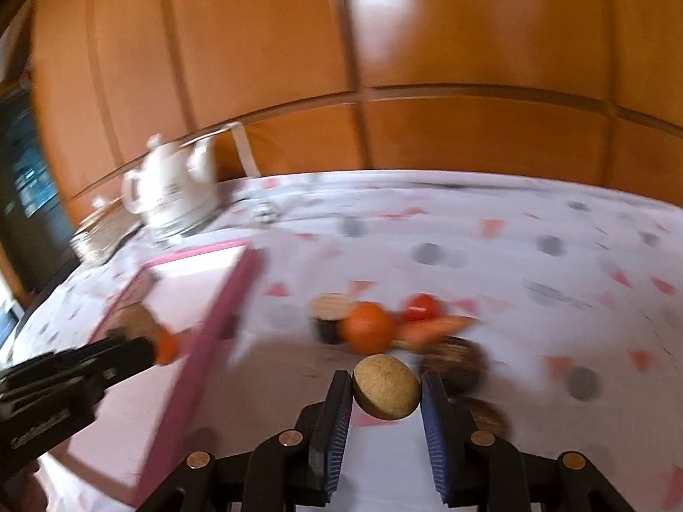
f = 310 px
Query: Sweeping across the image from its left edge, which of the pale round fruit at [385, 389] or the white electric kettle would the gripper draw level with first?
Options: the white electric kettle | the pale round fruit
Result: the white electric kettle
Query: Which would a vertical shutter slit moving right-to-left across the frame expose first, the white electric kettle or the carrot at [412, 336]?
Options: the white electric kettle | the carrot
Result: the carrot
